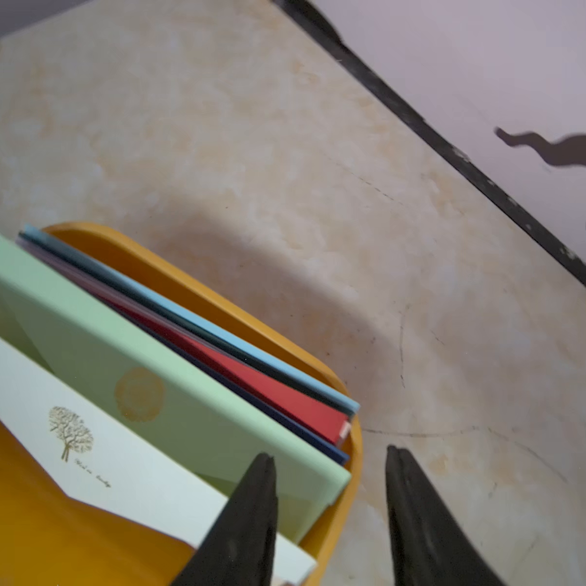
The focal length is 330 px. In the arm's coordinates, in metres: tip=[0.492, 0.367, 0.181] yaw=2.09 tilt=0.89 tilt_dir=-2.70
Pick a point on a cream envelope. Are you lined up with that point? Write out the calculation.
Cream envelope: at (103, 465)
Where the gripper would land if it went straight down: (319, 456)
Offset right in the image: about -0.096 m
Offset up in the image: about -0.004 m
Image right, in the arm's axes = (cos(yaw), sin(yaw)) = (cos(2.09), sin(2.09)) = (-0.496, 0.868)
Image up, in the arm's axes = (-sin(yaw), cos(yaw)) = (-0.868, -0.496)
Move = offset right * image right + offset up * image up = -0.096 * (-0.496, 0.868) + (-0.004) * (-0.868, -0.496) = (0.051, -0.081) m
New position = tip + move = (0.492, 0.367) + (0.051, -0.081) = (0.543, 0.286) m
Distance to move = sqrt(0.051^2 + (-0.081)^2) = 0.096 m
Lined up (within 0.02 m)? 0.096 >= 0.02, so no
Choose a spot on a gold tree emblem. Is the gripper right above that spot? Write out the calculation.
Gold tree emblem: at (74, 434)
Where the gripper would land if it went straight down: (319, 456)
Offset right in the image: about -0.111 m
Offset up in the image: about 0.008 m
Image right, in the arm's axes = (cos(yaw), sin(yaw)) = (cos(2.09), sin(2.09)) = (-0.496, 0.868)
Image up, in the arm's axes = (-sin(yaw), cos(yaw)) = (-0.868, -0.496)
Move = offset right * image right + offset up * image up = -0.111 * (-0.496, 0.868) + 0.008 * (-0.868, -0.496) = (0.048, -0.100) m
New position = tip + move = (0.492, 0.367) + (0.048, -0.100) = (0.540, 0.267) m
Distance to move = sqrt(0.048^2 + (-0.100)^2) = 0.111 m
Lined up (within 0.02 m)? 0.111 >= 0.02, so no
